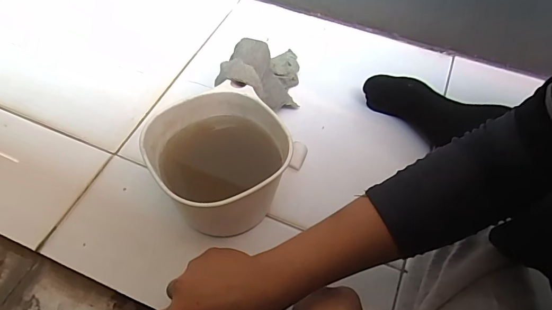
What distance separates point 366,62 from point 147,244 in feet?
1.647

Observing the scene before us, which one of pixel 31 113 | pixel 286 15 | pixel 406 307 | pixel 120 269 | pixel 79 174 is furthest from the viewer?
pixel 286 15

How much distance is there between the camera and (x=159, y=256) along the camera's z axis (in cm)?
43.8

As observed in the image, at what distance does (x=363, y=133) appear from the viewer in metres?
0.546

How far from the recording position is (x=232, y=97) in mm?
436

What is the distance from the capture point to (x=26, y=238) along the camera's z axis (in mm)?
447

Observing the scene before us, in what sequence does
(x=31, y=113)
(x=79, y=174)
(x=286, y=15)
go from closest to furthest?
(x=79, y=174), (x=31, y=113), (x=286, y=15)

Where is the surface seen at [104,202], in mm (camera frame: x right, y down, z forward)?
(-217, 61, 475)

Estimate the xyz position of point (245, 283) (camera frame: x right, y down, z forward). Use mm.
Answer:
(-25, 108, 314)

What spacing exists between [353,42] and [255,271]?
1.653 feet

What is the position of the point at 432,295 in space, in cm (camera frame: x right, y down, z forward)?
(14.2, 12.8, 34.0)

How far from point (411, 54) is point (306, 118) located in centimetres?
26.1

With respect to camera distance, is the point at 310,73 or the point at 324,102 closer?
the point at 324,102

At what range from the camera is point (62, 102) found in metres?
0.559

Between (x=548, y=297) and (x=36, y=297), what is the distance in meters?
0.567

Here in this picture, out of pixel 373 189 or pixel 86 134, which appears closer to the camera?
pixel 373 189

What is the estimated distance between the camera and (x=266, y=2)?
0.703 metres

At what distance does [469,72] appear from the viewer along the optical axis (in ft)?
2.087

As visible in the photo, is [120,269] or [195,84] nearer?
[120,269]

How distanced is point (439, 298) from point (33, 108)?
58.4 cm

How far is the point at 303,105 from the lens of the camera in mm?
558

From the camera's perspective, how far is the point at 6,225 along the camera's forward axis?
45.5 centimetres

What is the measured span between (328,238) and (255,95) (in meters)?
0.195
